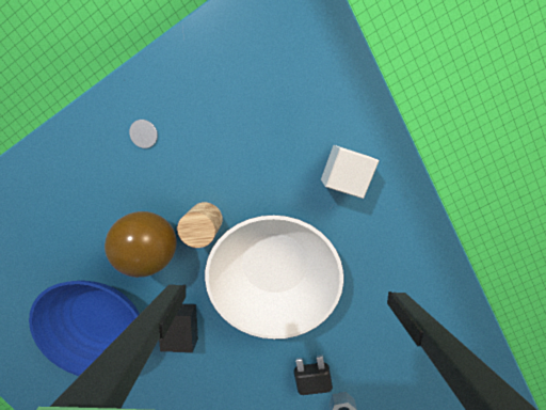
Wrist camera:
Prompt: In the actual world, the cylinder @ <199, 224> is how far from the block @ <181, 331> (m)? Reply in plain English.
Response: The 3D distance between the cylinder @ <199, 224> and the block @ <181, 331> comes to 0.121 m.

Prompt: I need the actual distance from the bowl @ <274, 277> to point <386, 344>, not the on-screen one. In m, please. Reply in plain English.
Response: The actual distance between the bowl @ <274, 277> and point <386, 344> is close to 0.143 m.

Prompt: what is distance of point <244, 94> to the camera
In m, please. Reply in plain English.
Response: Point <244, 94> lies at roughly 0.242 m from the camera.

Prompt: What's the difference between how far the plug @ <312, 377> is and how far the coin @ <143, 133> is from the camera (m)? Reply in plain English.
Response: The front-to-back separation from the coin @ <143, 133> back to the plug @ <312, 377> is 0.049 m.

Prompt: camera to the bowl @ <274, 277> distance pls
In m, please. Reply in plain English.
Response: In this image, the depth of the bowl @ <274, 277> is roughly 0.284 m.

